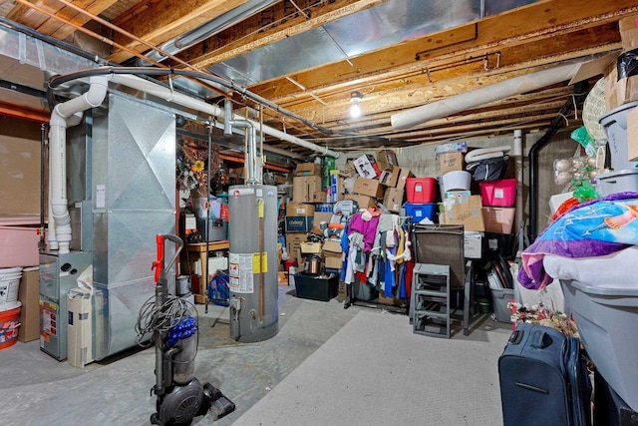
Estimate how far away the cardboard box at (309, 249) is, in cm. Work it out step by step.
Edges: (300, 247), (321, 248)
Real size ≈ 39.0 cm
Apparent size = √((321 - 300)² + (248 - 247)²) = 21 px
Focal length ≈ 290 px
Distance = focal length · real size / apparent size = 290 · 39.0 / 21 = 538.6 cm
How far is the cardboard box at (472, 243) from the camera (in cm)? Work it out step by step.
Edges: (473, 231), (473, 259)
Real size ≈ 35.6 cm
Apparent size = 259 - 231 = 28 px
Distance = focal length · real size / apparent size = 290 · 35.6 / 28 = 368.7 cm
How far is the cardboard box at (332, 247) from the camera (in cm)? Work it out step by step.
Edges: (322, 246), (342, 250)
Real size ≈ 32.5 cm
Apparent size = √((342 - 322)² + (250 - 246)²) = 20 px
Distance = focal length · real size / apparent size = 290 · 32.5 / 20 = 471.2 cm
